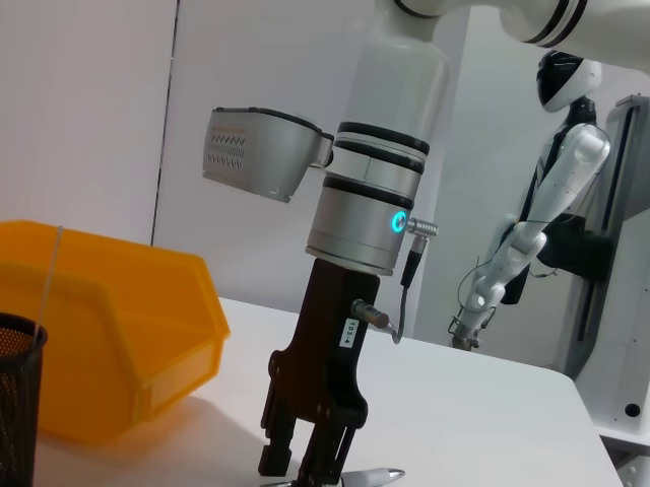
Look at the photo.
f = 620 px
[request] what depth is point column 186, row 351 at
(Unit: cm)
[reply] approximately 50.3 cm
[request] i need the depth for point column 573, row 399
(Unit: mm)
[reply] approximately 686 mm
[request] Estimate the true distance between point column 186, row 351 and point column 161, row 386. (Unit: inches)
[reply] approximately 3.1 in
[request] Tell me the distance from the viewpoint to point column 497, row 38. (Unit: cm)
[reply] approximately 238.7 cm
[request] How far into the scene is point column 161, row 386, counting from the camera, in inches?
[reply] approximately 16.7 in
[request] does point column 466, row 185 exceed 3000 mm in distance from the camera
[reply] no
